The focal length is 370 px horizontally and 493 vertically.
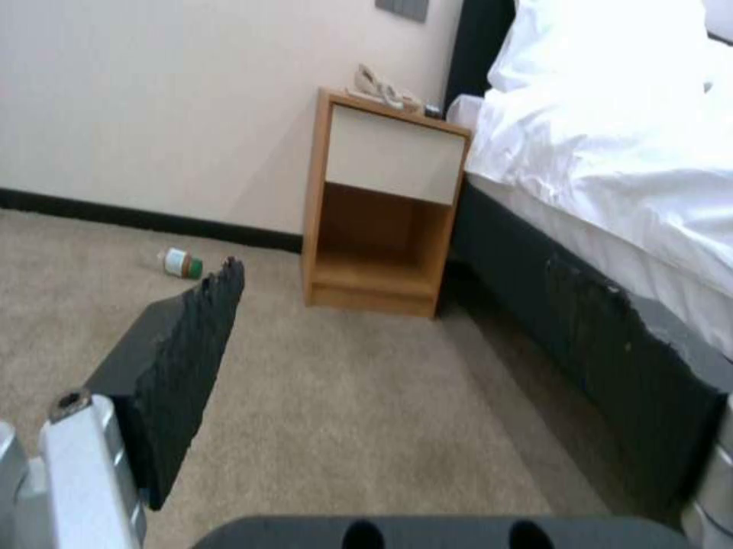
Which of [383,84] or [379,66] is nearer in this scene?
[383,84]

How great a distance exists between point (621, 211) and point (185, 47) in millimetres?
1126

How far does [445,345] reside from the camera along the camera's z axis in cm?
103.9

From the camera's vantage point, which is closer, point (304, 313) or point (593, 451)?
point (593, 451)

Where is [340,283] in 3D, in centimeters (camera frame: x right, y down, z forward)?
(-7.6, 1.8, 105.5)

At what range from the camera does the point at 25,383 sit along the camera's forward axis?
63.9 centimetres

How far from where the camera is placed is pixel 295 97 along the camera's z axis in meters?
1.167

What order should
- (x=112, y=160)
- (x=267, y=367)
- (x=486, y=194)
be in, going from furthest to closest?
1. (x=112, y=160)
2. (x=486, y=194)
3. (x=267, y=367)

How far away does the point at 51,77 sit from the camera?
1032 millimetres

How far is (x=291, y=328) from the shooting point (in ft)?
3.111

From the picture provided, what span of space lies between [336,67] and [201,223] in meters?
0.582

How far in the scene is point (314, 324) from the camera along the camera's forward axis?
0.984 m

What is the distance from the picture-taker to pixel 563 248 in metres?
0.712

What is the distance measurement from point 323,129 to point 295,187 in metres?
0.348

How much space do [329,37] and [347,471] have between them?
3.080 ft

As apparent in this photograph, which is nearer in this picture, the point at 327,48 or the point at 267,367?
the point at 267,367

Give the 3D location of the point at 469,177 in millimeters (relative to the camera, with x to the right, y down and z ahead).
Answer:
(282, -201, 1020)

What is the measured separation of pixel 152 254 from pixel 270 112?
477mm

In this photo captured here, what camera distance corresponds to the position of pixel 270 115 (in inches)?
46.11

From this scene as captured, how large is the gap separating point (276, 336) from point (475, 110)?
0.692 m

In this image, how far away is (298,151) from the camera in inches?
48.16

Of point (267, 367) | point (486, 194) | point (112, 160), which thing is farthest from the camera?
point (112, 160)

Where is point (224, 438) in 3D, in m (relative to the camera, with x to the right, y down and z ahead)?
(-0.247, 0.212, 0.639)
